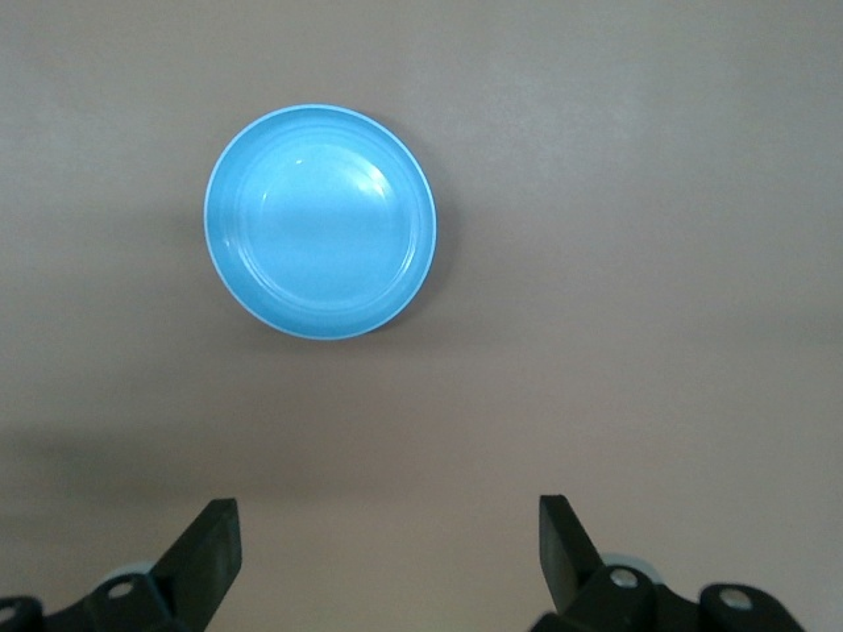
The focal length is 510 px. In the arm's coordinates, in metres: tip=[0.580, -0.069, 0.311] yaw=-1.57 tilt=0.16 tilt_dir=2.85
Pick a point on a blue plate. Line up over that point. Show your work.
Blue plate: at (320, 211)
Going straight down, the gripper lands at: (424, 292)
Error right in the image ≈ -0.090 m
Error up in the image ≈ 0.074 m
Image right, in the arm's axes = (cos(yaw), sin(yaw)) = (cos(-1.57), sin(-1.57)) = (0.001, -1.000)
Image up, in the arm's axes = (-sin(yaw), cos(yaw)) = (1.000, 0.001)
Move = error right · image right + error up · image up = -0.090 · (0.001, -1.000) + 0.074 · (1.000, 0.001) = (0.074, 0.090) m
New position = tip + move = (0.580, -0.069) + (0.074, 0.090) = (0.654, 0.021) m
Distance to move = √(0.074² + 0.090²) = 0.117 m
Lined up to begin with (within 0.02 m)? 0.117 ≥ 0.02, so no
